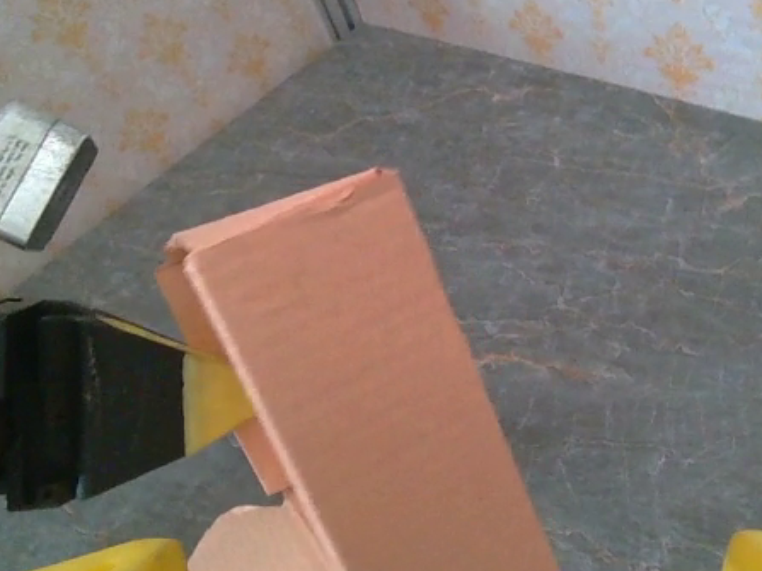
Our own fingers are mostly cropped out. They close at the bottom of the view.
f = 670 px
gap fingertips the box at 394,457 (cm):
3.8
